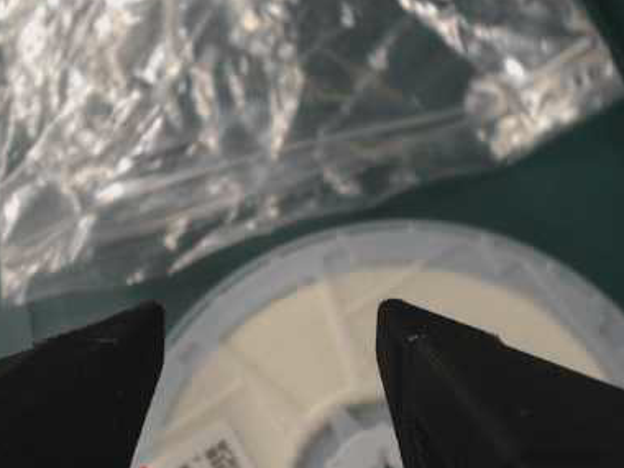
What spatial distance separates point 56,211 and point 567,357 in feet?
0.606

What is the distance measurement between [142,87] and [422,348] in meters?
0.292

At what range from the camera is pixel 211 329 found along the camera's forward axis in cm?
33.9

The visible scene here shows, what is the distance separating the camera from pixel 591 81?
0.352 metres

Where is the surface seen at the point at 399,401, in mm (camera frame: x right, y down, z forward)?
(11, 21, 135)

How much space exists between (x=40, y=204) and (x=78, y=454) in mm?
276

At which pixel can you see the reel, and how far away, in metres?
(271, 421), 0.321 metres

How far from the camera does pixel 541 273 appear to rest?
1.067 ft

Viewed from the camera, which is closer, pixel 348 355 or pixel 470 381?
pixel 470 381

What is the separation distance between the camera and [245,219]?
1.196 feet

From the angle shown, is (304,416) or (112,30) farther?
(112,30)

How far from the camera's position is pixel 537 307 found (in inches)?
12.62

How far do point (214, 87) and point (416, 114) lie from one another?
0.075m

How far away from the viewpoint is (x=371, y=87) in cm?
37.6

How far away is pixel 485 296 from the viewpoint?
326 millimetres

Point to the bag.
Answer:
(271, 59)

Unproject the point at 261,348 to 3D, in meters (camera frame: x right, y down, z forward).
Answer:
(-0.016, 0.036, 0.333)

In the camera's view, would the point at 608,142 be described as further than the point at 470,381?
Yes

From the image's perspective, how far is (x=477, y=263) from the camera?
1.088 ft
